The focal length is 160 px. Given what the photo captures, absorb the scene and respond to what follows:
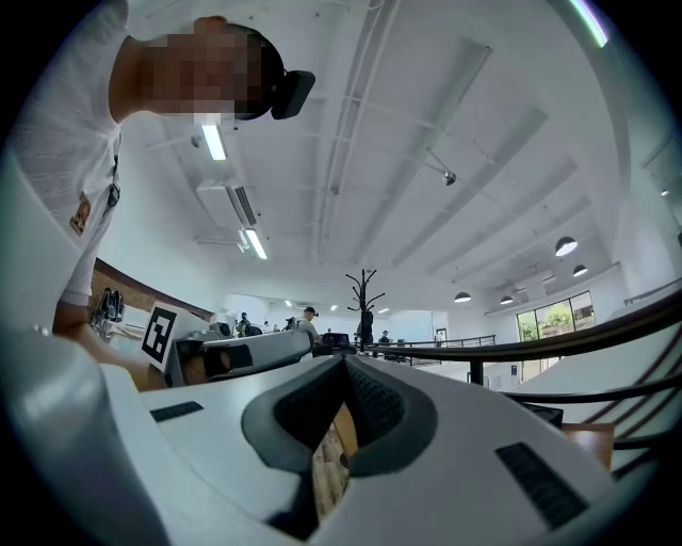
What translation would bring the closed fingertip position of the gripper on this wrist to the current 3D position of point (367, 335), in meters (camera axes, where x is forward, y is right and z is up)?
(1.429, 0.251, -0.566)

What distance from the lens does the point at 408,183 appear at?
2.832 metres

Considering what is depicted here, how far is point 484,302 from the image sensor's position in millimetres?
6234

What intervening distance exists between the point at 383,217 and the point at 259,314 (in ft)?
17.670

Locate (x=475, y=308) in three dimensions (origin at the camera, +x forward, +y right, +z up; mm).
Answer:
(6144, 6203, -1643)

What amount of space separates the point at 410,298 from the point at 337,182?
4.999 meters

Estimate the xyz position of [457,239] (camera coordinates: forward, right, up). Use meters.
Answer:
(4.410, 3.649, 1.084)

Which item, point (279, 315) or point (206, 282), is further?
point (279, 315)

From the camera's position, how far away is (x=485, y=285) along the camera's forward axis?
20.248 ft

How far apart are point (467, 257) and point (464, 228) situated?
1.599 meters

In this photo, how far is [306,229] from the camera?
166.83 inches

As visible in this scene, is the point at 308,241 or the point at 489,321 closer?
the point at 308,241

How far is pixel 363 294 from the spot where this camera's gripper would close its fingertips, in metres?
1.650

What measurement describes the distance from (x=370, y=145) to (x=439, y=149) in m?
1.283

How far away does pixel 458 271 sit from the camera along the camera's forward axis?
229.06 inches

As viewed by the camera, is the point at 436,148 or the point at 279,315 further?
the point at 279,315

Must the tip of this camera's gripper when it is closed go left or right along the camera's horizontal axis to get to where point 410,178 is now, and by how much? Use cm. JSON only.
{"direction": "right", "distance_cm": 133.9}

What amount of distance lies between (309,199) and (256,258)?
11.888ft

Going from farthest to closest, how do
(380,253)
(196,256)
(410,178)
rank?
(380,253)
(196,256)
(410,178)

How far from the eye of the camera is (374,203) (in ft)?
11.710

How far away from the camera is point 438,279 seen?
6.287 metres

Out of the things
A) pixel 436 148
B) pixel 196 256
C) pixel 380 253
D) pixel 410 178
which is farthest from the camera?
pixel 380 253

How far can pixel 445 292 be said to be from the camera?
6.179 m

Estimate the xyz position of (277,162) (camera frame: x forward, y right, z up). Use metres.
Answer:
(2.508, -1.205, 2.054)

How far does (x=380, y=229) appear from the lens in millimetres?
4207

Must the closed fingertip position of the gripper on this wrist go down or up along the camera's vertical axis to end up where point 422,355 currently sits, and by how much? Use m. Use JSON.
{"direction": "down", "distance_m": 0.589}

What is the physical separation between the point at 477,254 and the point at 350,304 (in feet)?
16.453
